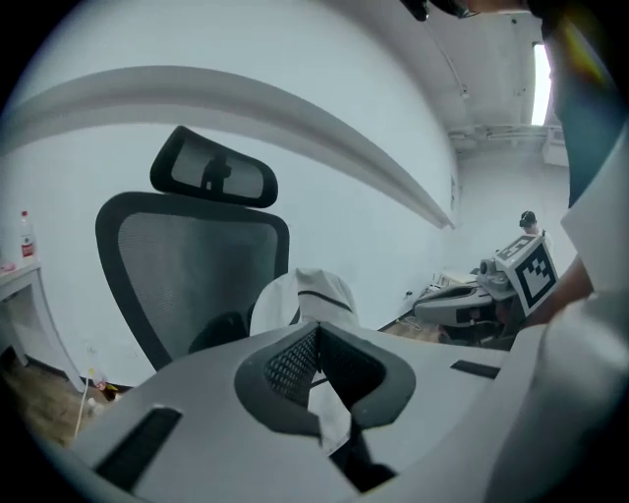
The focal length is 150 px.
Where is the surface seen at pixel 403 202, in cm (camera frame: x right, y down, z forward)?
(74.0, -40.4, 111.3)

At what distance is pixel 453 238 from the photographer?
258.4 cm

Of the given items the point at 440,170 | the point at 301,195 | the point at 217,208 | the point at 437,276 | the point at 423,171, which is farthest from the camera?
the point at 437,276

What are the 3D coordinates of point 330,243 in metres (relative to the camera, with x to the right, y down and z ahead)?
(0.079, -0.039, 0.764)

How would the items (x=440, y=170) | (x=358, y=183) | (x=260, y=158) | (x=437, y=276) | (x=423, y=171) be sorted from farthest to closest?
1. (x=437, y=276)
2. (x=440, y=170)
3. (x=423, y=171)
4. (x=358, y=183)
5. (x=260, y=158)

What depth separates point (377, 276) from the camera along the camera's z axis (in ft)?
3.54

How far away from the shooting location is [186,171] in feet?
0.77

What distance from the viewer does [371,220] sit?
36.13 inches

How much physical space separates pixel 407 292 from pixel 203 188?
1.93 meters

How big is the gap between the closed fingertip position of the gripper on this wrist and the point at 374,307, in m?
1.24

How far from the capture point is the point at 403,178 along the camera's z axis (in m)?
0.92

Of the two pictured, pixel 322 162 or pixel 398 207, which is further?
pixel 398 207

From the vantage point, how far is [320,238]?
72.6cm

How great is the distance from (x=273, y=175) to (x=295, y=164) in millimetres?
226

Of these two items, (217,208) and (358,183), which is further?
(358,183)

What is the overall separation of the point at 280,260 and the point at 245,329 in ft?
0.82

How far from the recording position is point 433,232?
5.552 feet

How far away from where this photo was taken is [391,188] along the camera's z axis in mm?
989

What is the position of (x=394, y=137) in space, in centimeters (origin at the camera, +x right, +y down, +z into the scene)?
(49.5, -71.4, 73.0)

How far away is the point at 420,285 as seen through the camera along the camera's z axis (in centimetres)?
175.8

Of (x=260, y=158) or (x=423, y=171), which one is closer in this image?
(x=260, y=158)

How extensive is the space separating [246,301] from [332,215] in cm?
55.6

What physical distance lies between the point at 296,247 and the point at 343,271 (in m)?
0.35

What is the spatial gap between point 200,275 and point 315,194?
567 millimetres

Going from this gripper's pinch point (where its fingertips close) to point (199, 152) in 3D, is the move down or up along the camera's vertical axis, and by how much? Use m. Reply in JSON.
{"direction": "up", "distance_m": 0.281}

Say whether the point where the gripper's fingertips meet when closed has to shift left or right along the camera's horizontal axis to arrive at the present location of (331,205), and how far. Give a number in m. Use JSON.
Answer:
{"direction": "right", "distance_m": 0.074}

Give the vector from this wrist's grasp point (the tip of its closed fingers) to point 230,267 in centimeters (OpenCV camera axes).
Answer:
(-23.8, -0.7, 25.8)
